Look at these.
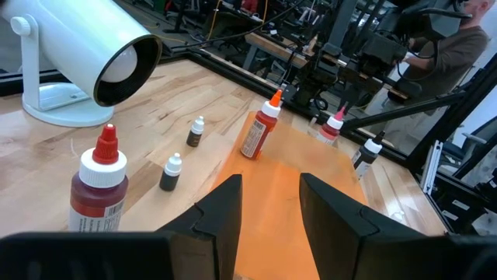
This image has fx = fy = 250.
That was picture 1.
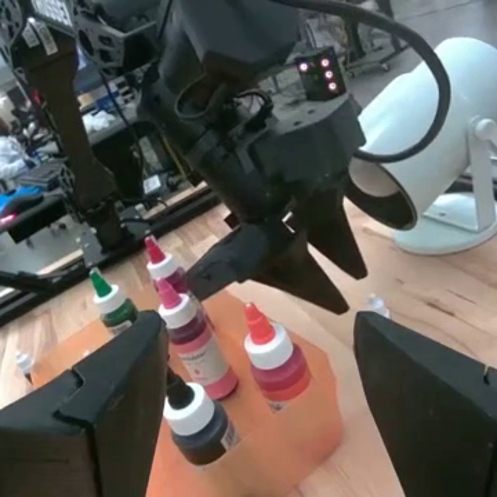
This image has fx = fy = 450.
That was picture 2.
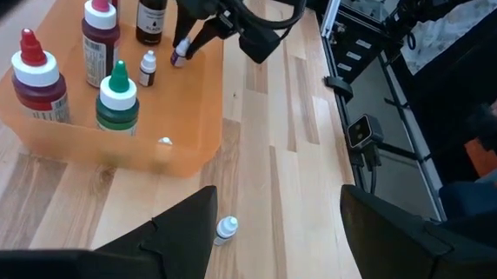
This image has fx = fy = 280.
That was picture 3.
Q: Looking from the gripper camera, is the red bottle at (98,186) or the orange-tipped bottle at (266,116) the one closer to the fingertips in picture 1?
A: The red bottle.
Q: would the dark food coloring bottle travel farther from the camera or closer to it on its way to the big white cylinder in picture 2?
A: Farther.
